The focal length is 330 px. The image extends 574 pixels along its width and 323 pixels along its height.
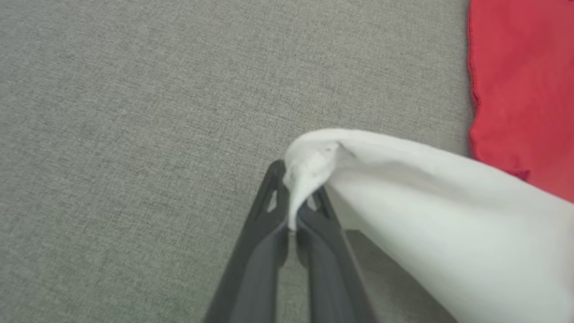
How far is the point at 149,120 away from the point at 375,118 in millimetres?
118

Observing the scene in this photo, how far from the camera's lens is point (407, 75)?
0.636 ft

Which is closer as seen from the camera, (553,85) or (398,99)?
(398,99)

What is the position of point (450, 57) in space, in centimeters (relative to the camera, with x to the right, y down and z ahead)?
(10.5, -6.8, 20.7)

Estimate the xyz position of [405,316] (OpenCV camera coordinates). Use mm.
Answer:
(49, 64, 135)

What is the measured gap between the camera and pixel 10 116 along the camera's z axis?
0.150 metres

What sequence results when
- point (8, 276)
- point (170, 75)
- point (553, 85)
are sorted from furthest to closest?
point (553, 85) → point (170, 75) → point (8, 276)

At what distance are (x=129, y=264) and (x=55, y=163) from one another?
6.0 cm

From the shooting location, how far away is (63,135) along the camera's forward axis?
150mm

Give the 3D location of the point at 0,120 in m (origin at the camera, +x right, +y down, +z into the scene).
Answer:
(-0.140, -0.020, 0.149)

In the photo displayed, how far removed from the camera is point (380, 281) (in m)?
0.139

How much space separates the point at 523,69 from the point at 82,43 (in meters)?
0.274

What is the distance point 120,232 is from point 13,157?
6.4 centimetres

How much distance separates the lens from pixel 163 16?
19.4 cm

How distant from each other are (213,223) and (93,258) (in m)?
0.050

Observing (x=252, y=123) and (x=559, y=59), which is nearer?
(x=252, y=123)

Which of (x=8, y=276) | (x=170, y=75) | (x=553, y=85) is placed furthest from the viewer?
(x=553, y=85)

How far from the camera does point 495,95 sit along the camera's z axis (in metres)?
0.193

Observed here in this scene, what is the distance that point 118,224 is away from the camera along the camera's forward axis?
136mm

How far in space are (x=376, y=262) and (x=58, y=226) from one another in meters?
0.136

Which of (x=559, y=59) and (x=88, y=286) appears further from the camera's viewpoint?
(x=559, y=59)

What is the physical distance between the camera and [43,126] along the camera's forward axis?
150mm

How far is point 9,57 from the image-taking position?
16.7 centimetres
